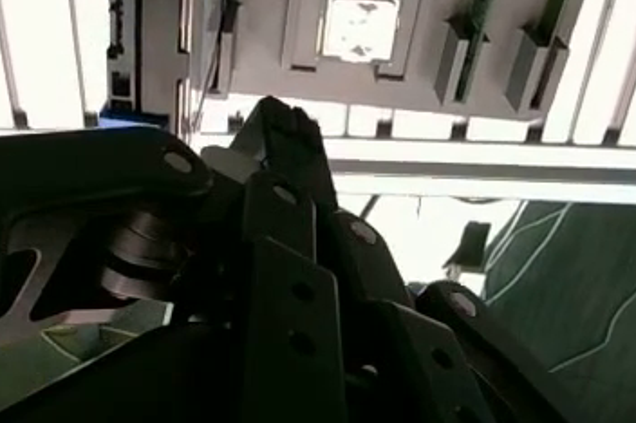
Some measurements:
<question>Find the true width of the grey holder block at (537,71). No need to be exact.</question>
<answer>0.02 m</answer>
<question>The grey holder block at (537,71), length end to end? No need to be exact.</question>
<answer>0.04 m</answer>
